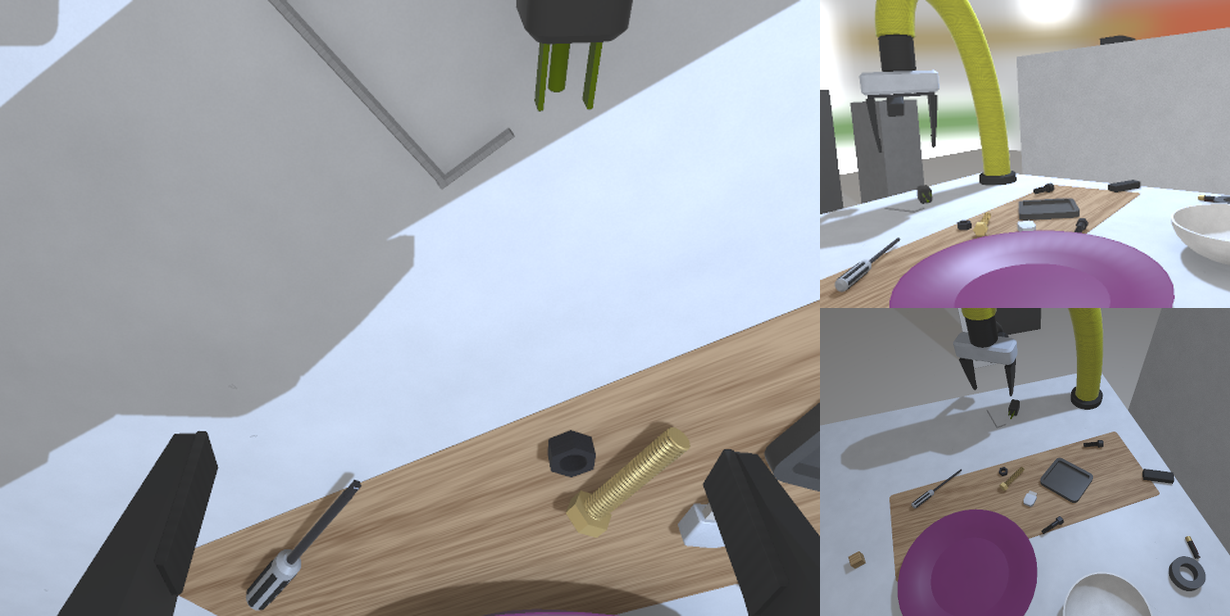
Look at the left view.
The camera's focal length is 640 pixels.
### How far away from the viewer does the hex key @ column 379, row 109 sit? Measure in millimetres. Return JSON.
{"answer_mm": 187}

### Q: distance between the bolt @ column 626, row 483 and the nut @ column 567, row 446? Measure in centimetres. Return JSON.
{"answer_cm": 3.6}

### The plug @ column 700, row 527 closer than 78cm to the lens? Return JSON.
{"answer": true}

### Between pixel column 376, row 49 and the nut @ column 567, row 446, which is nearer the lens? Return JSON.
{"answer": "pixel column 376, row 49"}

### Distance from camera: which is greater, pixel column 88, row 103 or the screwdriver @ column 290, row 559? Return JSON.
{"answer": "screwdriver @ column 290, row 559"}

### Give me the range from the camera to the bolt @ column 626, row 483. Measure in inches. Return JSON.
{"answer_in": 11.5}

